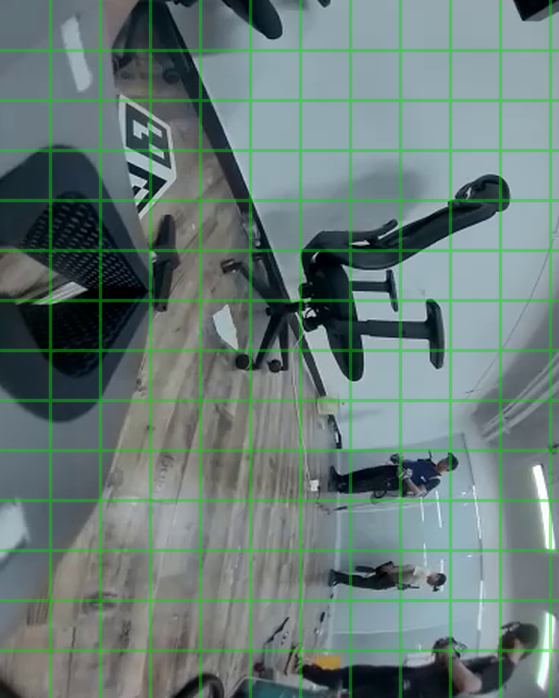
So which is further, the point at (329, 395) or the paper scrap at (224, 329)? the point at (329, 395)
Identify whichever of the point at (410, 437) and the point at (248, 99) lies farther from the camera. the point at (410, 437)
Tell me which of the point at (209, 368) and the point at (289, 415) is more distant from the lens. the point at (289, 415)
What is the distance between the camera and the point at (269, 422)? 1122 millimeters
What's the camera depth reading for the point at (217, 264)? 768 millimeters
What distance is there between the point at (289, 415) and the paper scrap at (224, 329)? 867 millimeters
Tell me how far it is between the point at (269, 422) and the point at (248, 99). 1483 millimeters
